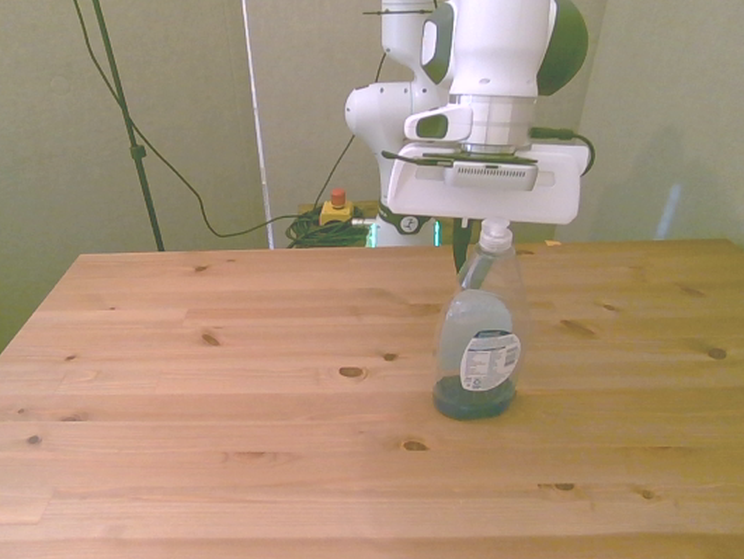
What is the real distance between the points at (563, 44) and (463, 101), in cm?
14.9
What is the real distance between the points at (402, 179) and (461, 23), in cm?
15.6
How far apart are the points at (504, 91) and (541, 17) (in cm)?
7.0
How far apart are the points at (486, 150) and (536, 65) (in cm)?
8.9
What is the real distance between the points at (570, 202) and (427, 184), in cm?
14.7
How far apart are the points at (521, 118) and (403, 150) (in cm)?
11.7
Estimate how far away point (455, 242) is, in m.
0.607
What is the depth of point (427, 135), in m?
0.552
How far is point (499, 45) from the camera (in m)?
0.504
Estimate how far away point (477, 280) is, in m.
0.618
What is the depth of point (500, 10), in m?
0.495
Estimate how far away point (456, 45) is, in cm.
53.5
